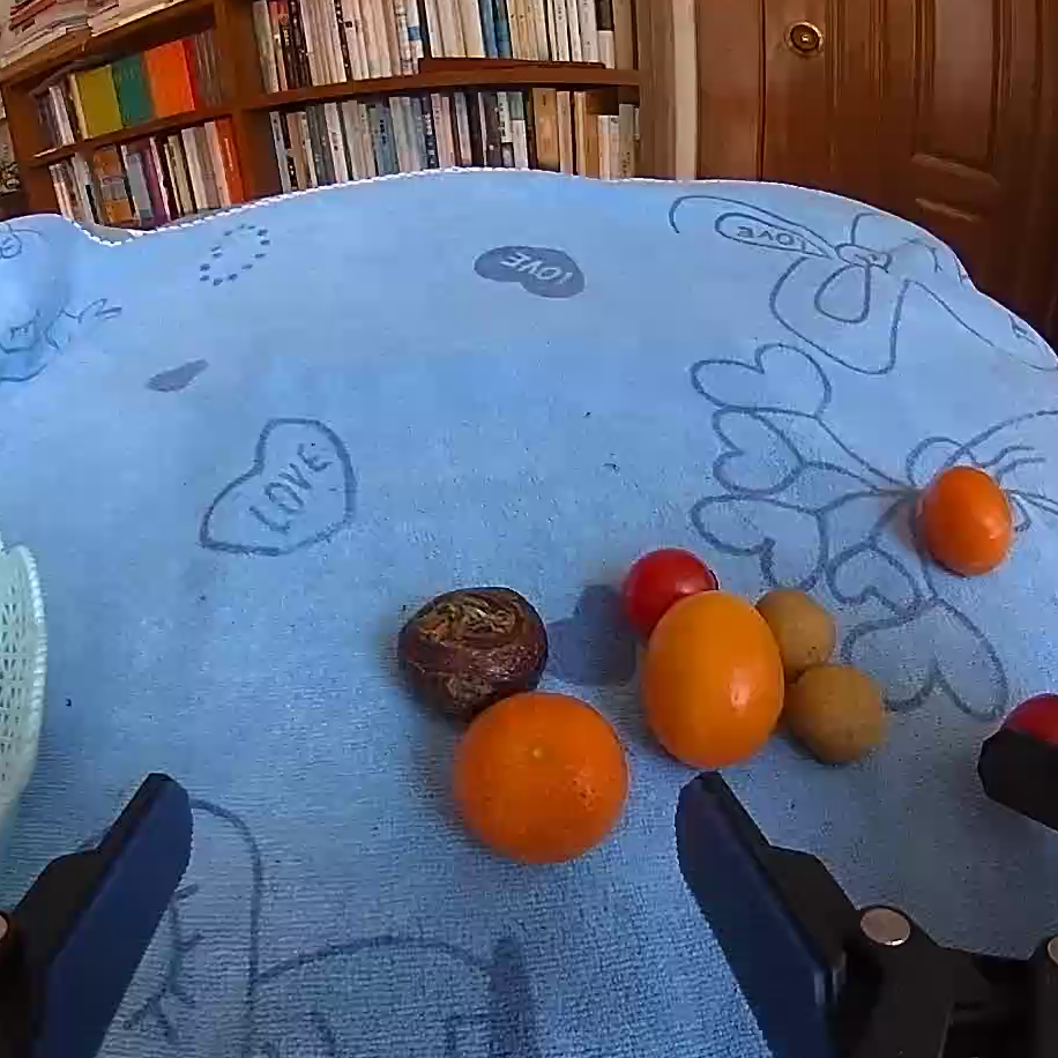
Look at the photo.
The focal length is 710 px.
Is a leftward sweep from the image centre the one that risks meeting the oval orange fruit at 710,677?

No

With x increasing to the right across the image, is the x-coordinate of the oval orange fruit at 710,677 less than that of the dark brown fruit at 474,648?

No

